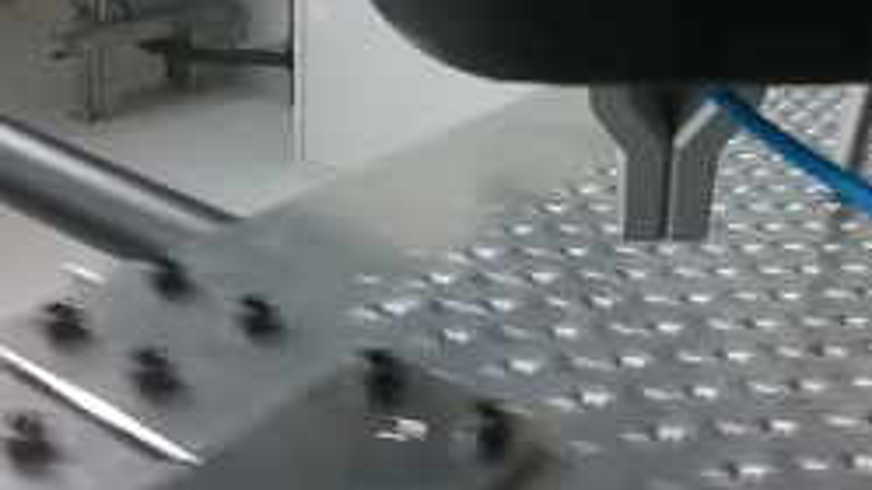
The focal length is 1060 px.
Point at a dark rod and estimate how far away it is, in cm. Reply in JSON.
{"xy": [103, 204], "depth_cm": 36.8}
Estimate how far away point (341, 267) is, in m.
0.29
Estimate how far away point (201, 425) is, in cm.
22.3
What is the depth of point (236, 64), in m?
2.12
